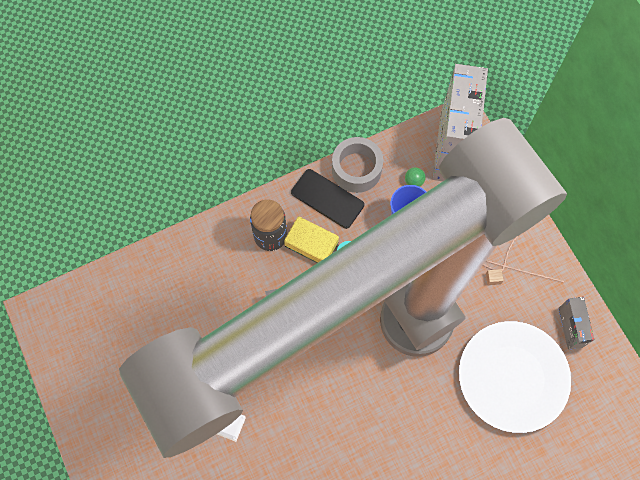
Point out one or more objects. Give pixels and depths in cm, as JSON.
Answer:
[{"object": "box", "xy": [460, 110], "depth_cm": 154.4}, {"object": "jar", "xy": [268, 225], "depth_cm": 155.1}]

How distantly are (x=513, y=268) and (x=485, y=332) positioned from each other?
6.04 inches

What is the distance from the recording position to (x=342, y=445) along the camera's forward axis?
153.4cm

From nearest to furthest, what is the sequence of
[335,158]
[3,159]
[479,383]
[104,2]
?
[479,383], [335,158], [3,159], [104,2]

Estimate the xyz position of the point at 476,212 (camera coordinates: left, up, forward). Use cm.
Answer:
(-18.9, 3.3, 98.5)

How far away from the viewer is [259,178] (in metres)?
2.48

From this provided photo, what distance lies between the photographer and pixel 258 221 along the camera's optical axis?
1.55 metres

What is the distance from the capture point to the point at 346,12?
268.4 centimetres

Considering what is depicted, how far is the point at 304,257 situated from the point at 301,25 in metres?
1.25

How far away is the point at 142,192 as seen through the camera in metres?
2.47

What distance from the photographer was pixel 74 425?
1545 millimetres

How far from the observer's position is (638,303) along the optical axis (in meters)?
2.08

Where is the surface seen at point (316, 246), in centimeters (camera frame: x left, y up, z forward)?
(0.7, -1.3, 162.7)

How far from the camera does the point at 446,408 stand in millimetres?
1557

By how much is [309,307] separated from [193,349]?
152 mm

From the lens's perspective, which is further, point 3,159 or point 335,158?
point 3,159

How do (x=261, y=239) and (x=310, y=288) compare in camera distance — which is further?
(x=261, y=239)

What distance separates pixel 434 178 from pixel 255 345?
0.84 metres
